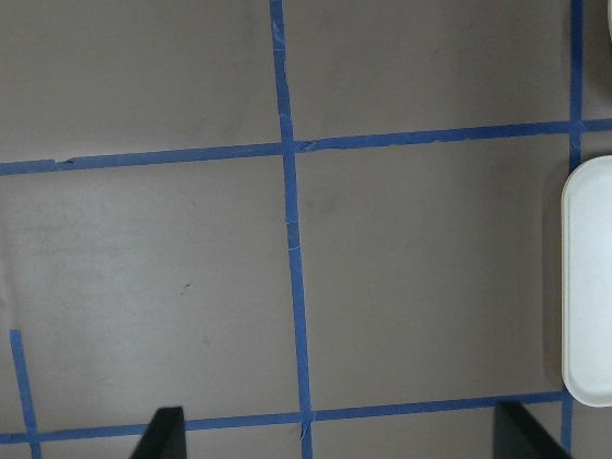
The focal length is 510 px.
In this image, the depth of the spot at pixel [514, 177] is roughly 0.427 m.
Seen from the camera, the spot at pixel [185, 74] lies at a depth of 0.403 m.
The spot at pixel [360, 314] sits 0.443 m from the camera.
